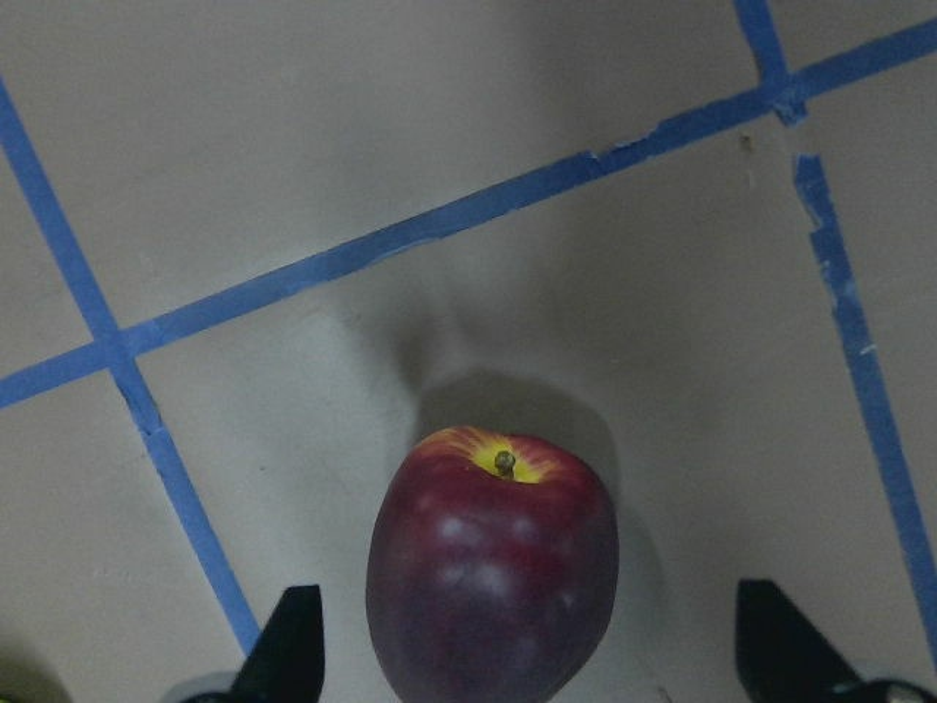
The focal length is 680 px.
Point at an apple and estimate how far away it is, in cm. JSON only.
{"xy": [492, 560], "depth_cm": 17.9}
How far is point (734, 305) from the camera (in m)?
0.23
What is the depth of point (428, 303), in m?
0.23
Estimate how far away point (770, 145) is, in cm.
21.8
